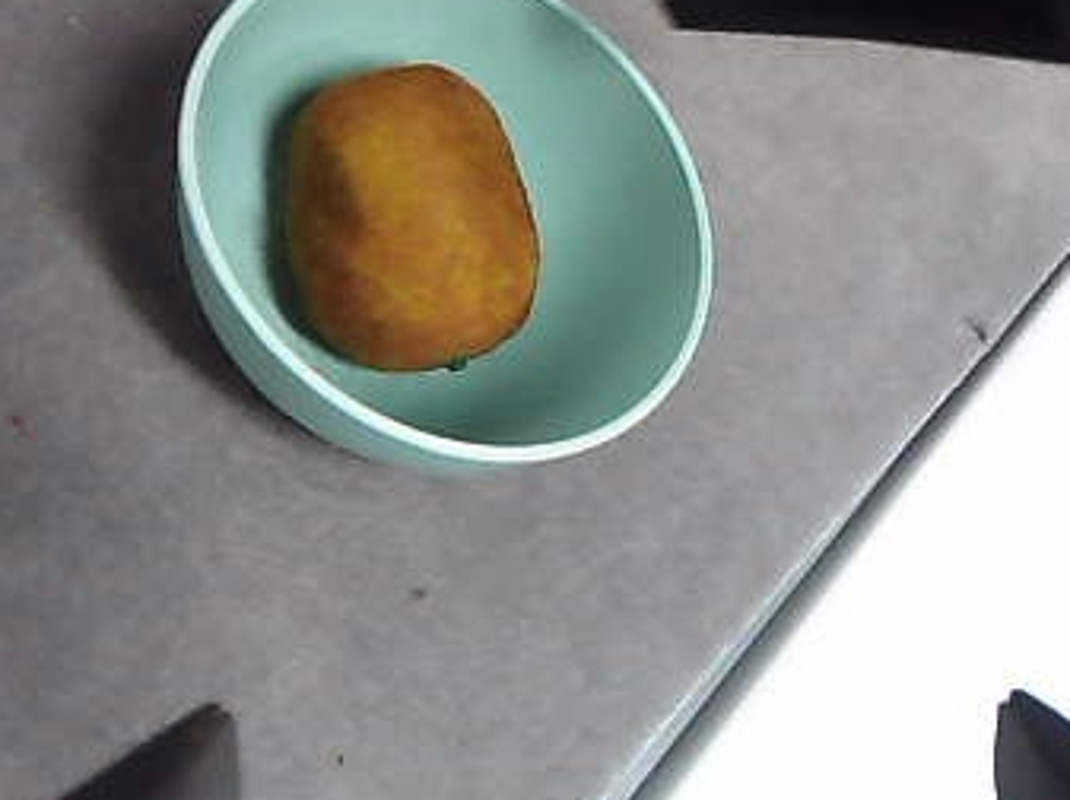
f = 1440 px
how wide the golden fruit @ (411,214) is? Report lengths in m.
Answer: 0.054 m
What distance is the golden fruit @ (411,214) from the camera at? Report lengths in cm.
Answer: 30.7 cm
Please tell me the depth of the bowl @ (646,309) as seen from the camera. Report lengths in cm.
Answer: 33.8 cm
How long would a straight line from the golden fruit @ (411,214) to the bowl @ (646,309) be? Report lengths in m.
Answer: 0.062 m
